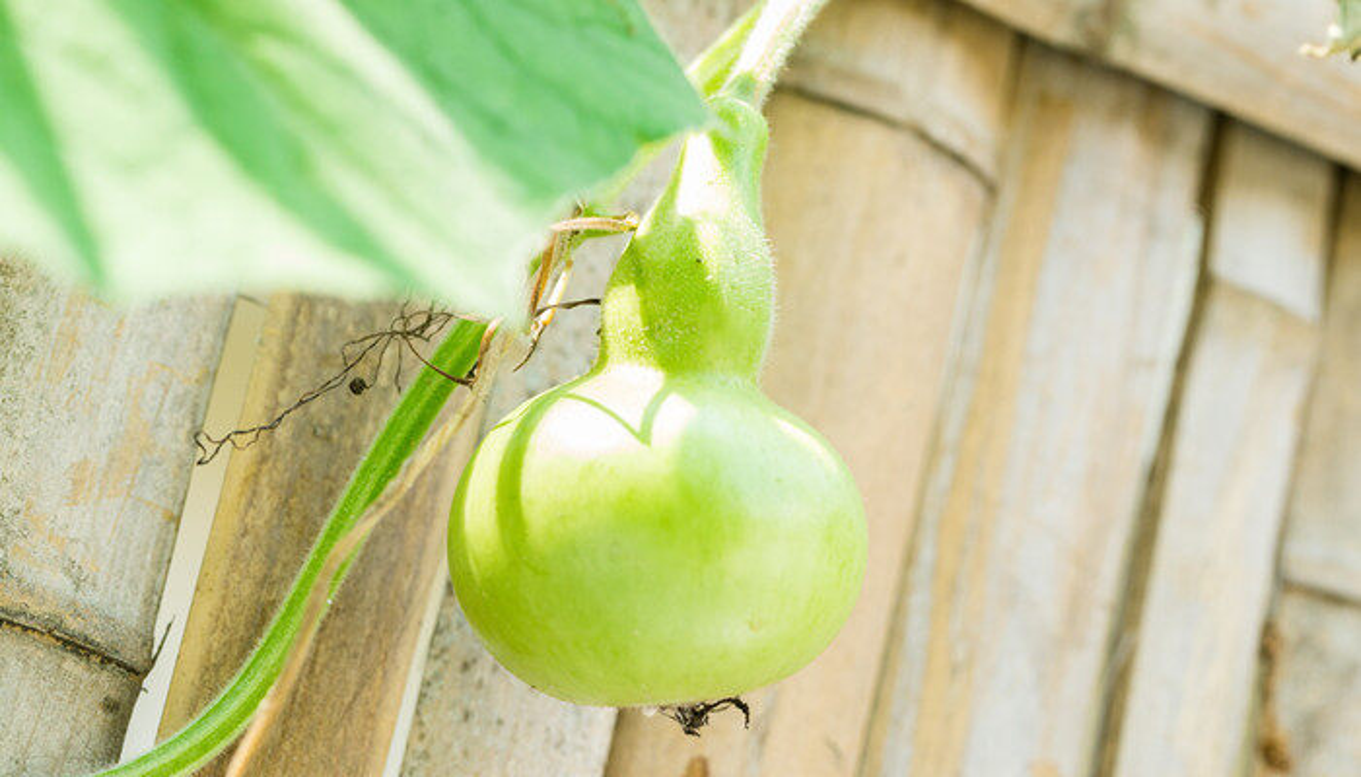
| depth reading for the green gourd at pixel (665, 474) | 656 millimeters |
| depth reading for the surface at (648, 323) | 708 millimeters |
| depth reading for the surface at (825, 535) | 673 millimeters |
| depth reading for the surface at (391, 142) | 517 millimeters |
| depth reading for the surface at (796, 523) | 667 millimeters |
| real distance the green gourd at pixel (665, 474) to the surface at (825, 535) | 52 millimeters |
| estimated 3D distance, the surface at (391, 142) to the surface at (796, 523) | 200 millimeters |
